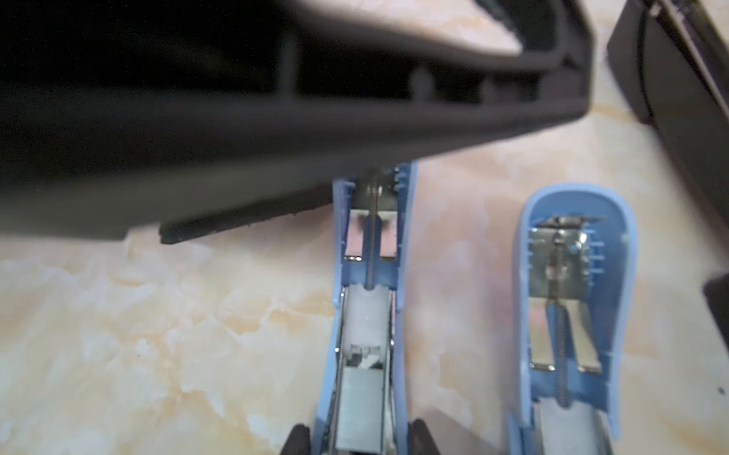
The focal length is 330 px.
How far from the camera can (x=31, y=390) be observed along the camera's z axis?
0.113 metres

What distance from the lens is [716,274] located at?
4.53 inches

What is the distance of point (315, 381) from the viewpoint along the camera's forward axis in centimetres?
10.7

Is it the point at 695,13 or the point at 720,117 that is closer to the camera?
the point at 720,117

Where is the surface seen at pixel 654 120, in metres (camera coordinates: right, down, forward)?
(0.127, -0.043, 0.152)

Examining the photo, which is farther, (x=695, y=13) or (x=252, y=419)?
(x=695, y=13)

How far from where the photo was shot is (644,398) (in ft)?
0.315

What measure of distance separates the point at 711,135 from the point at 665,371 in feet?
0.265

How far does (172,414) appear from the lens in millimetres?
105

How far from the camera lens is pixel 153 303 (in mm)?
129

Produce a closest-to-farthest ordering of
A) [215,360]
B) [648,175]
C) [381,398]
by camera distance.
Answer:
[381,398] → [215,360] → [648,175]

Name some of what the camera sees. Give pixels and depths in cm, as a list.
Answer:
- long black stapler (728, 112): 11.9 cm

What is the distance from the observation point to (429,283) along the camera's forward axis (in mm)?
123

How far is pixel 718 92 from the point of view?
0.124 meters

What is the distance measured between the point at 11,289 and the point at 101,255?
40 millimetres

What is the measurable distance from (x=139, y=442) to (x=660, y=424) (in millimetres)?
159

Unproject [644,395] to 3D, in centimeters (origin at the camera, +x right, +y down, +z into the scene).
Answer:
(8.3, 4.7, 9.6)

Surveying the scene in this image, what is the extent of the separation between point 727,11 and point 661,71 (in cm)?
10.6
